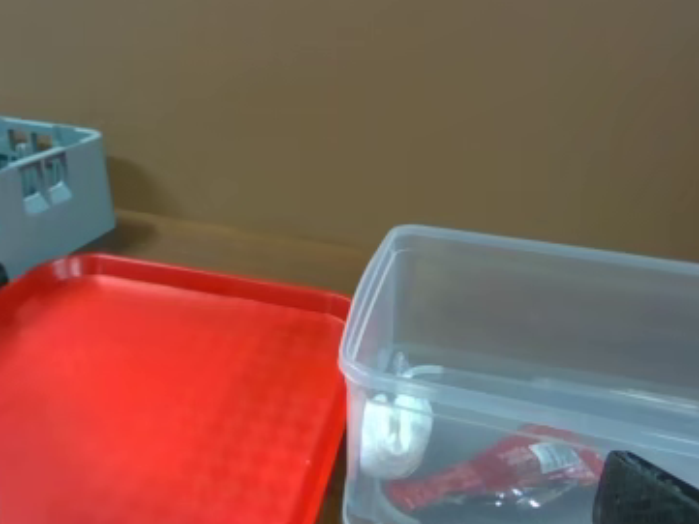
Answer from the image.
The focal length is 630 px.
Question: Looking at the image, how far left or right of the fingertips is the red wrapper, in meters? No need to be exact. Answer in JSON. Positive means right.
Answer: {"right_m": 0.11}

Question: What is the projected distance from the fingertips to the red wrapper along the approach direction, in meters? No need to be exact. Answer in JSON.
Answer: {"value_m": 0.16}

